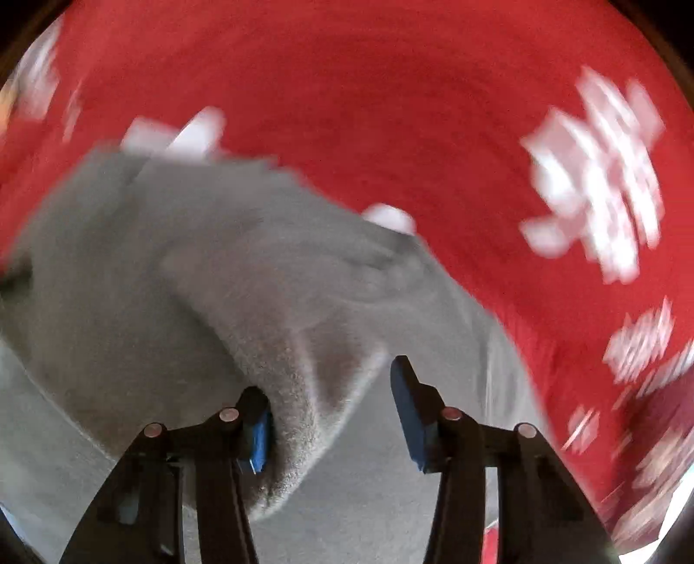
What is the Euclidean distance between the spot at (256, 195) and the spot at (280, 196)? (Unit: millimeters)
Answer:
Roughly 19 mm.
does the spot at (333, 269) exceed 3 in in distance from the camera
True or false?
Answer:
True.
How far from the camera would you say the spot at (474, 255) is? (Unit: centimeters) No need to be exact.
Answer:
Roughly 23 cm.
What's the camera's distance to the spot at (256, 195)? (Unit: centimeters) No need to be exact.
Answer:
Roughly 19 cm.
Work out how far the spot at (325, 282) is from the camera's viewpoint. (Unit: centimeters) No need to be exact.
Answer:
Roughly 19 cm.
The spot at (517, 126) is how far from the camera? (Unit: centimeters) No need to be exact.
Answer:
Roughly 12 cm.
